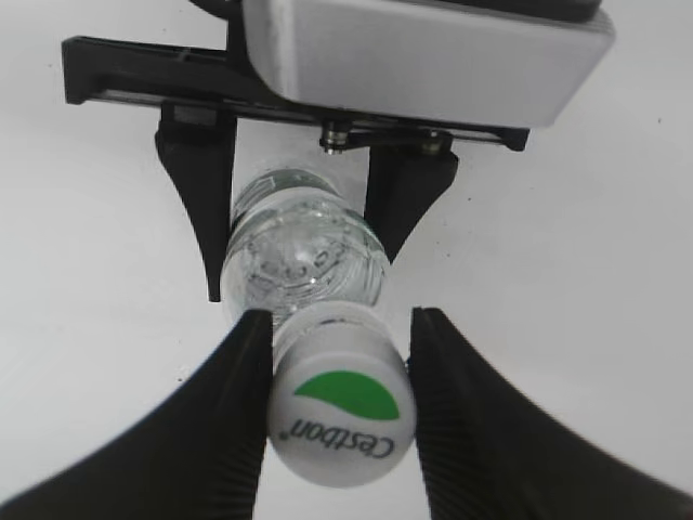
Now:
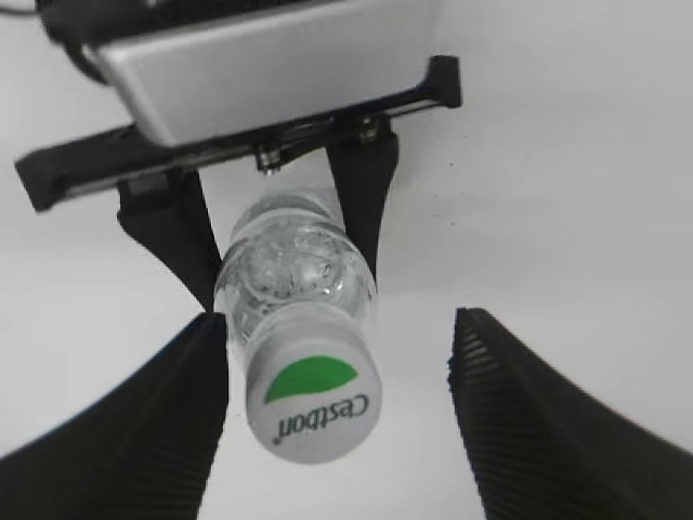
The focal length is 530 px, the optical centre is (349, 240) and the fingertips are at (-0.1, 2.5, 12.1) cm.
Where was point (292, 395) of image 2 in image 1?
[323, 402]
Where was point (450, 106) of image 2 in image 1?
[510, 148]
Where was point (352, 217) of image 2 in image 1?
[382, 221]
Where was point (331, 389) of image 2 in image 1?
[364, 418]
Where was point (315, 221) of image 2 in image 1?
[349, 214]
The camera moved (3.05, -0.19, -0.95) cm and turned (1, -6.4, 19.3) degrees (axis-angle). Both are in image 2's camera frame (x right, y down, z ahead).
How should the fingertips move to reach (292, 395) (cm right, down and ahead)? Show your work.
In image 1: (323, 402)
Lens distortion: small
With the camera's turn undone = (323, 402) rotated by (-1, 6.4, -19.3) degrees = (438, 403)
Parallax in x = 438 - 292 = 146 px
Pixels from centre = 438 - 349 = 89 px
Depth = (focal length * move right - pixels from centre * move ahead) / parallax = (530 * 3.05 - 89 * (-0.95)) / 146 = (1616.5 - (-84.55)) / 146 = 1701.05 / 146 = 11.7 cm
Right of the camera = (x - centre x) * depth / focal length = (292 - 349) * 11.7 / 530 = -1.3 cm
Down from the camera = (y - centre y) * depth / focal length = (395 - 240) * 11.7 / 530 = 3.4 cm
Offset = (right, down, depth) - fingertips = (-1.3, 3.4, 11.7) - (-0.1, 2.5, 12.1) = (-1.2, 0.9, -0.4) cm
If I closed now, would that point be between the fingertips? yes
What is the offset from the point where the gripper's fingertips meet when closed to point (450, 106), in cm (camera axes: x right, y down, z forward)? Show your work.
In image 1: (510, 148)
Lens distortion: small
With the camera's turn undone = (510, 148) rotated by (-1, 6.4, -19.3) degrees = (535, 94)
Parallax in x = 535 - 450 = 85 px
Pixels from centre = 535 - 349 = 186 px
Depth = (focal length * move right - pixels from centre * move ahead) / parallax = (530 * 3.05 - 186 * (-0.95)) / 85 = (1616.5 - (-176.7)) / 85 = 1793.2 / 85 = 21.1 cm
Right of the camera = (x - centre x) * depth / focal length = (450 - 349) * 21.1 / 530 = 4.0 cm
Down from the camera = (y - centre y) * depth / focal length = (106 - 240) * 21.1 / 530 = -5.3 cm
Offset = (right, down, depth) - fingertips = (4.0, -5.3, 21.1) - (-0.1, 2.5, 12.1) = (4.1, -7.8, 9.0) cm
If I closed now, would that point be between the fingertips? no
